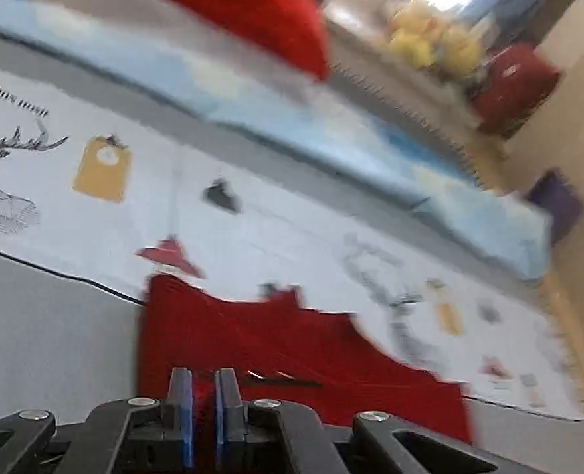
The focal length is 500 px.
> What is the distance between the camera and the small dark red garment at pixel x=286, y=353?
Roughly 51.4 centimeters.
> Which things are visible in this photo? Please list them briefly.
Dark red cloth, printed white cloth, light blue material, blurry background items, black gripper parts.
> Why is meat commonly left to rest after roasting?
Resting allows the juices to settle, so that less liquid is lost when the meat is carved.
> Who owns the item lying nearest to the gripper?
The photo does not show who owns it, so I cannot tell.
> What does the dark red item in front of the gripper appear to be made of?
It appears to be made of soft fabric.
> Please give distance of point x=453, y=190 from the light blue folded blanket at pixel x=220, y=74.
Best guess: 65.7 centimeters.
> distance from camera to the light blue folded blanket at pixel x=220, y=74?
Depth: 90.8 centimeters.
